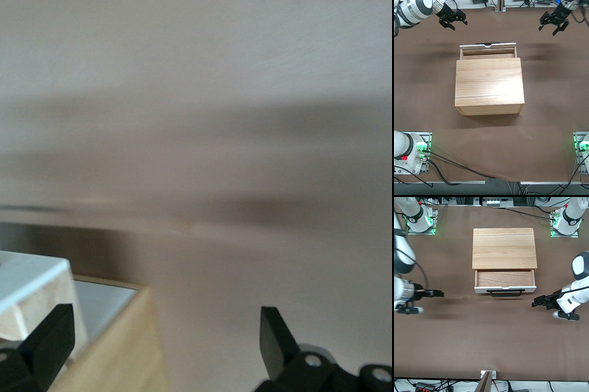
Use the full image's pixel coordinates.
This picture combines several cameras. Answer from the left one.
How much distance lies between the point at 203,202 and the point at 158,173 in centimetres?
6.3

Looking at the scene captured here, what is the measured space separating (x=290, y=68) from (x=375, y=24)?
71 mm

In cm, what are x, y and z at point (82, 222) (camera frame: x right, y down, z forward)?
(-15.9, 3.7, 44.1)

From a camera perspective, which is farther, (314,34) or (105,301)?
(105,301)

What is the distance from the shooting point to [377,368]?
0.323 ft

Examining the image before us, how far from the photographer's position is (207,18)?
0.295 meters

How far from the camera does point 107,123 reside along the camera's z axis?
0.373 metres

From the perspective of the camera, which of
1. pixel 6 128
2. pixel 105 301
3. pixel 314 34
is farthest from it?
pixel 6 128

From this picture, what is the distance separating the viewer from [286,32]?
27.6 centimetres

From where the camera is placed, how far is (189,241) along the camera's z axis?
38.6cm

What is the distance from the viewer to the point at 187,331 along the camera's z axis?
43.8 centimetres

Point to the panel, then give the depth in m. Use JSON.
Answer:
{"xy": [0, 281], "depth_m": 0.266}

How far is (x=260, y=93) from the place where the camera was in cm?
30.1

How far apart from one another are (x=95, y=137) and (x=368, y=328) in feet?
1.241

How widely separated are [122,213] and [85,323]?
13.9 cm

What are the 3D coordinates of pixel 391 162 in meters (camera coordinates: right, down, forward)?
(0.173, -0.029, 0.280)

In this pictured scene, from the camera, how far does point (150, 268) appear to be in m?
0.424
